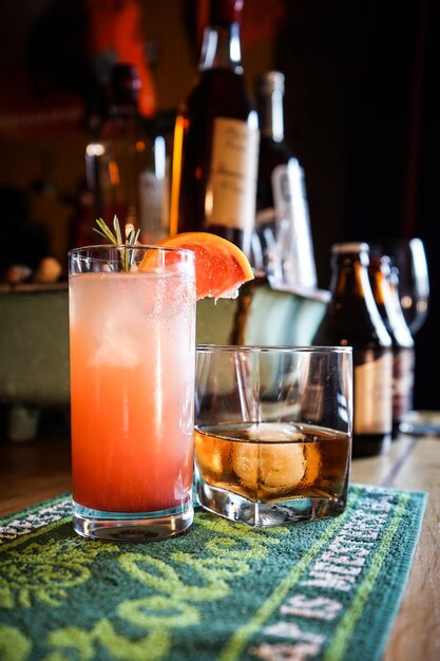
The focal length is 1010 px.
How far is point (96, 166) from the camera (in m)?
0.90
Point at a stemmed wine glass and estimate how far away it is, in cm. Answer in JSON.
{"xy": [410, 278], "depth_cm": 102.4}
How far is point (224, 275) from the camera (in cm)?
62.0
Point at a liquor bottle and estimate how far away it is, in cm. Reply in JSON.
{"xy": [281, 193], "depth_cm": 91.3}
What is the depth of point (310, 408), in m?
0.62
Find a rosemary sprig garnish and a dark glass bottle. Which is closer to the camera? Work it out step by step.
Rosemary sprig garnish: pixel (118, 239), depth ~ 58.9 cm
Dark glass bottle: pixel (365, 345), depth ~ 81.2 cm
Depths: 58.9 < 81.2
Answer: rosemary sprig garnish
